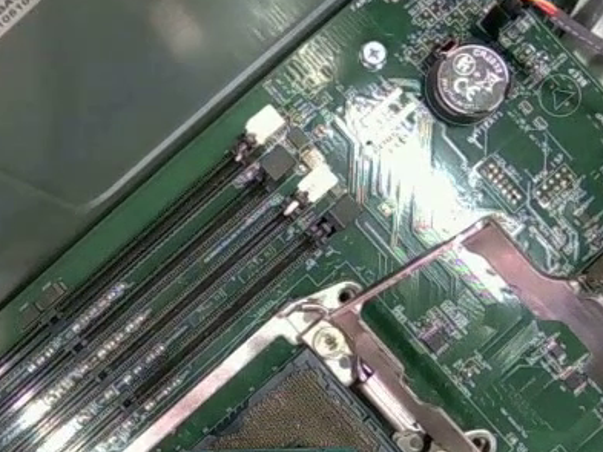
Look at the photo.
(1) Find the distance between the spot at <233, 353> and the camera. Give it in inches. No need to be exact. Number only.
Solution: 7
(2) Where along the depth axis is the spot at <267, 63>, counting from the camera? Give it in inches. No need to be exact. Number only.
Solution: 7
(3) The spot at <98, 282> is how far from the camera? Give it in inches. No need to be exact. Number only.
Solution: 6
